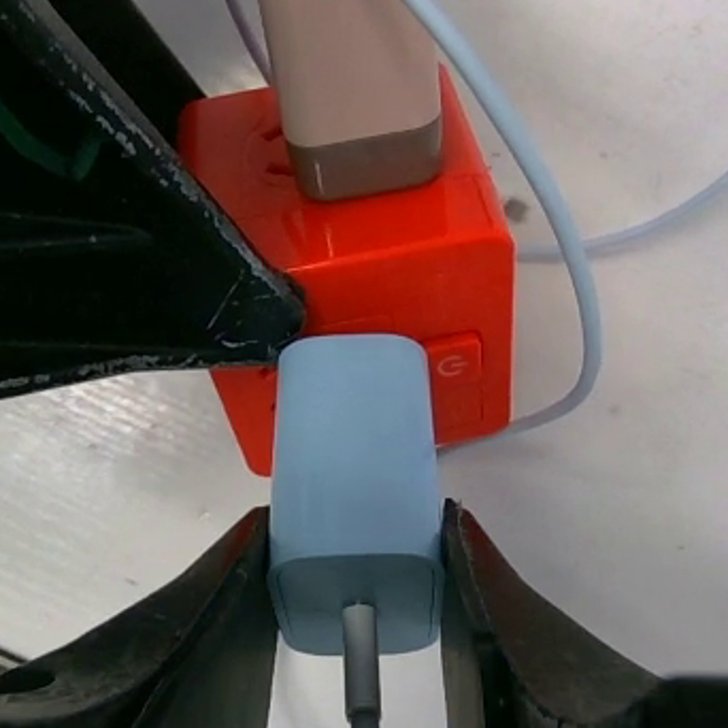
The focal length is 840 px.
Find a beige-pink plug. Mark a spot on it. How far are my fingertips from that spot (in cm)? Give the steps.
Where the fingertips would meet: pixel (359, 529), depth ≈ 14.9 cm
Beige-pink plug: pixel (356, 62), depth ≈ 12.5 cm
Ahead = object depth − fingertip depth = 12.5 − 14.9 = -2.4 cm
Right of the fingertips ≈ 0.0 cm
Down from the fingertips ≈ -7.3 cm
Total distance = √(ahead² + right² + down²) = √((-2.4)² + 0.0² + (-7.3)²) = 7.7 cm
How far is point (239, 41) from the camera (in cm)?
21.2
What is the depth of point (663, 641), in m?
0.243
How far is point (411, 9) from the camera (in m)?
0.115
